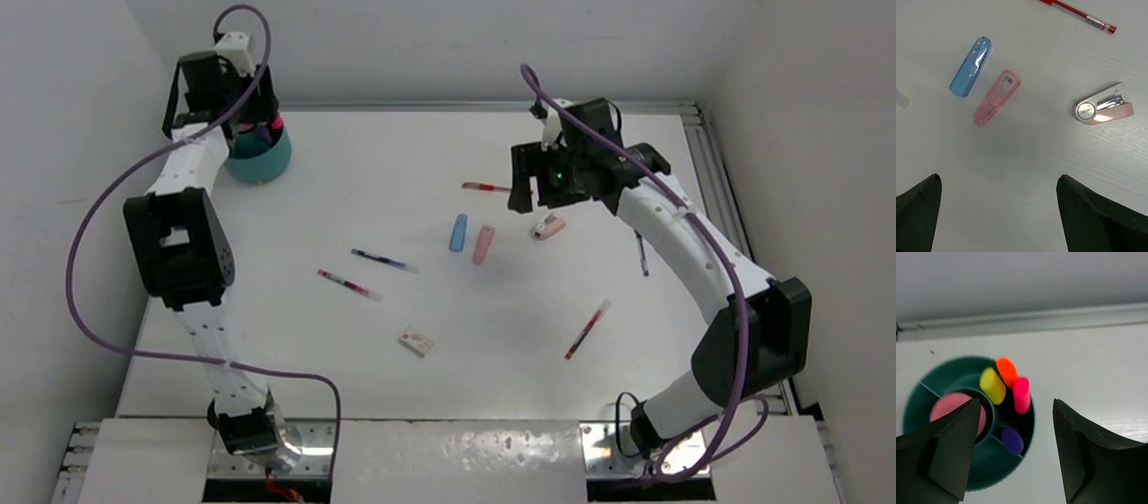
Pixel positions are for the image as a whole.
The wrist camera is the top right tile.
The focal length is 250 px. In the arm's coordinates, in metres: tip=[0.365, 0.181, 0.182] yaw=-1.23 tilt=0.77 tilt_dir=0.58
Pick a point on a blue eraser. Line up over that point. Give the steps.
Blue eraser: at (971, 67)
Where the gripper would land: (1033, 142)
Gap right in the picture ≈ -0.082 m
Gap up in the picture ≈ 0.102 m
Picture right, in the arm's axes = (cos(yaw), sin(yaw)) = (cos(-1.23), sin(-1.23)) = (0.334, -0.942)
Picture up, in the arm's axes = (-sin(yaw), cos(yaw)) = (0.942, 0.334)
Move = gap right * picture right + gap up * picture up = -0.082 * (0.334, -0.942) + 0.102 * (0.942, 0.334) = (0.069, 0.111) m
New position = tip + move = (0.365, 0.181) + (0.069, 0.111) = (0.434, 0.292) m
Distance to move = sqrt(0.069^2 + 0.111^2) = 0.131 m
Lined up already (within 0.02 m)? 0.131 >= 0.02, so no
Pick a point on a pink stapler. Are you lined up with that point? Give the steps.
Pink stapler: at (1104, 105)
Where the gripper would land: (1033, 142)
Gap right in the picture ≈ 0.086 m
Gap up in the picture ≈ 0.047 m
Picture right, in the arm's axes = (cos(yaw), sin(yaw)) = (cos(-1.23), sin(-1.23)) = (0.334, -0.942)
Picture up, in the arm's axes = (-sin(yaw), cos(yaw)) = (0.942, 0.334)
Move = gap right * picture right + gap up * picture up = 0.086 * (0.334, -0.942) + 0.047 * (0.942, 0.334) = (0.073, -0.065) m
New position = tip + move = (0.365, 0.181) + (0.073, -0.065) = (0.438, 0.116) m
Distance to move = sqrt(0.073^2 + (-0.065)^2) = 0.098 m
Lined up (within 0.02 m)? 0.098 >= 0.02, so no
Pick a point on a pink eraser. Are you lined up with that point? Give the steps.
Pink eraser: at (997, 97)
Where the gripper would land: (1033, 142)
Gap right in the picture ≈ -0.046 m
Gap up in the picture ≈ 0.061 m
Picture right, in the arm's axes = (cos(yaw), sin(yaw)) = (cos(-1.23), sin(-1.23)) = (0.334, -0.942)
Picture up, in the arm's axes = (-sin(yaw), cos(yaw)) = (0.942, 0.334)
Move = gap right * picture right + gap up * picture up = -0.046 * (0.334, -0.942) + 0.061 * (0.942, 0.334) = (0.042, 0.064) m
New position = tip + move = (0.365, 0.181) + (0.042, 0.064) = (0.407, 0.245) m
Distance to move = sqrt(0.042^2 + 0.064^2) = 0.077 m
Lined up (within 0.02 m)? 0.077 >= 0.02, so no
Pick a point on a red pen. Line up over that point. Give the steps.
Red pen: at (1069, 8)
Where the gripper would land: (1033, 142)
Gap right in the picture ≈ 0.044 m
Gap up in the picture ≈ 0.166 m
Picture right, in the arm's axes = (cos(yaw), sin(yaw)) = (cos(-1.23), sin(-1.23)) = (0.334, -0.942)
Picture up, in the arm's axes = (-sin(yaw), cos(yaw)) = (0.942, 0.334)
Move = gap right * picture right + gap up * picture up = 0.044 * (0.334, -0.942) + 0.166 * (0.942, 0.334) = (0.171, 0.014) m
New position = tip + move = (0.365, 0.181) + (0.171, 0.014) = (0.536, 0.195) m
Distance to move = sqrt(0.171^2 + 0.014^2) = 0.172 m
Lined up already (within 0.02 m)? 0.172 >= 0.02, so no
